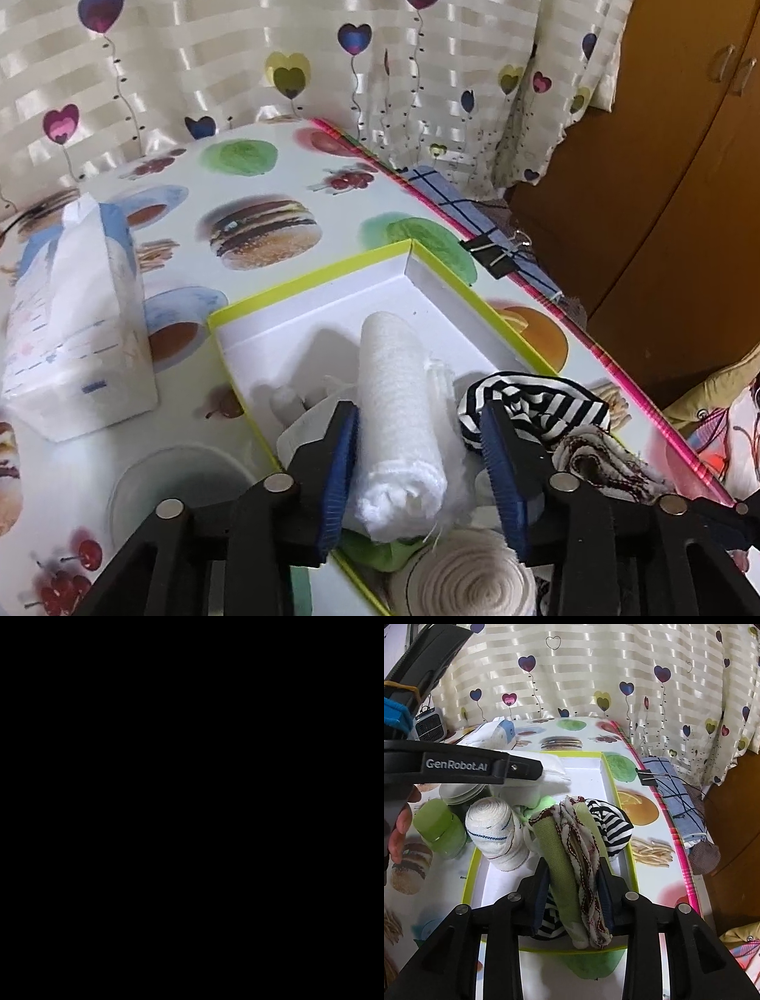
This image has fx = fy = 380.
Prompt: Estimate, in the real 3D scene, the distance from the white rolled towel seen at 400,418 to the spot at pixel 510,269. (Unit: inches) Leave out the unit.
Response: 9.3

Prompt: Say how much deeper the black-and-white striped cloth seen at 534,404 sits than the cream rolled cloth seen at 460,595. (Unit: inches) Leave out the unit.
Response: 4.1

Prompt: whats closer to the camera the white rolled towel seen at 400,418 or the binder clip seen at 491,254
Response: white rolled towel

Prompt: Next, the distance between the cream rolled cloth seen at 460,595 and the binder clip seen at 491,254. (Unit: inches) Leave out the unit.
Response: 11.0

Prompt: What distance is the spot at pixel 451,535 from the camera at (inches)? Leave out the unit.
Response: 4.1

